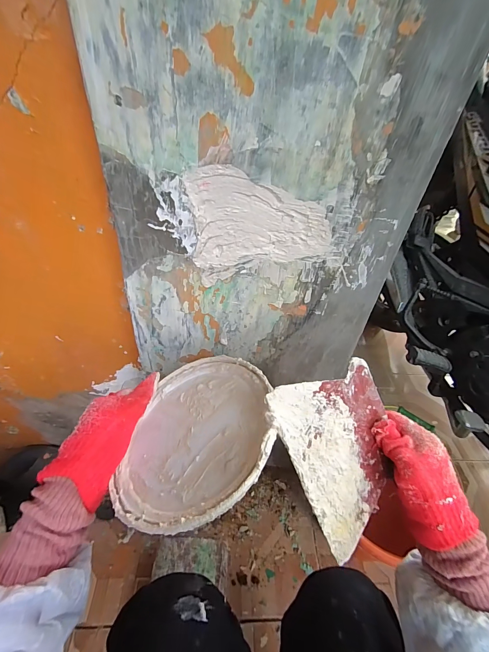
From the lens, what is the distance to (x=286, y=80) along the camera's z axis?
0.25 m

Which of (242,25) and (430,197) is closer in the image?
(242,25)

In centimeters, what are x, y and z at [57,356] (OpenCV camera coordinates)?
(-31.6, 5.2, 50.1)

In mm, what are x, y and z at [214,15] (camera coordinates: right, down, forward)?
(-23, -232, 220)

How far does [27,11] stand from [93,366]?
0.44 m

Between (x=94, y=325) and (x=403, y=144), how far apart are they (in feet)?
1.52

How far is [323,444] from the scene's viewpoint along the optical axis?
0.930 ft

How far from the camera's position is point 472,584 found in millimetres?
256

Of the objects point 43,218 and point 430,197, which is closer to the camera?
point 43,218

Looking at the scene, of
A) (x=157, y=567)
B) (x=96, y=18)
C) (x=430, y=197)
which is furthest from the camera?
(x=430, y=197)

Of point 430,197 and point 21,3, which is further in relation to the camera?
point 430,197

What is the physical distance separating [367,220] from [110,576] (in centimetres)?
76.8

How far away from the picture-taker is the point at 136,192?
0.986 feet

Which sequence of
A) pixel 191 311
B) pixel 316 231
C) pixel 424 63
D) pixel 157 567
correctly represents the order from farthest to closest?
pixel 157 567
pixel 191 311
pixel 316 231
pixel 424 63

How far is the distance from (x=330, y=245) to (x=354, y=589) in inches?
16.50

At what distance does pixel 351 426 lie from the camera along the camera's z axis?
301 millimetres

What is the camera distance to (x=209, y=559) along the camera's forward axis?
1.851 ft

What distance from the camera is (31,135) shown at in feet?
0.93

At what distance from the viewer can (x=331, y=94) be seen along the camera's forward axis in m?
0.26

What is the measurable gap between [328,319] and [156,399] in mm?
258

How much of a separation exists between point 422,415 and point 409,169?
2.917 feet

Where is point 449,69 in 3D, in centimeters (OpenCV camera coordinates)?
(17.3, -21.7, 24.9)

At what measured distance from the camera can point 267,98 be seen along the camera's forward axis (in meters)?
0.26
